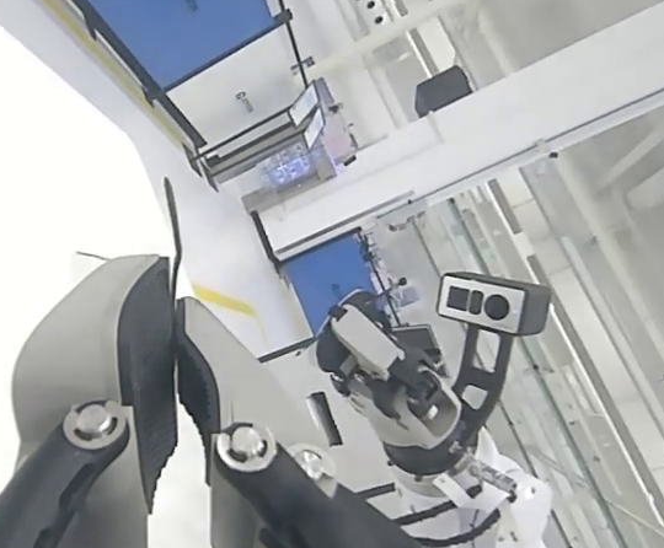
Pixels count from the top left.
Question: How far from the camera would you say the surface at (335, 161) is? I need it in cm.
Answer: Approximately 434.6 cm.

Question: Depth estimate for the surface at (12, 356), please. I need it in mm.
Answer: Approximately 299 mm.

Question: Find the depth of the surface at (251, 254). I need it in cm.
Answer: Approximately 411.5 cm.

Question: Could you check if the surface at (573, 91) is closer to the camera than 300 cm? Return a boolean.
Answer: False

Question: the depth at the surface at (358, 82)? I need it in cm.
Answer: Approximately 539.9 cm.

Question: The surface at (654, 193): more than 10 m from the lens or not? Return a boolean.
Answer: False

